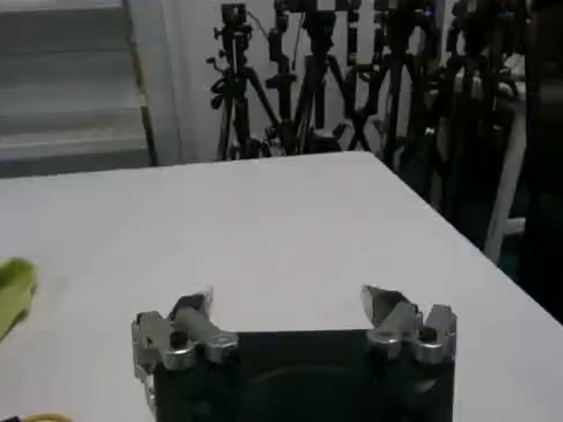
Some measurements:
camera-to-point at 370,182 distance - 0.572 meters.
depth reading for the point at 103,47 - 1.301 meters.
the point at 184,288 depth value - 0.357 meters.
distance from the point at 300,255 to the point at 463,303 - 0.161 meters.
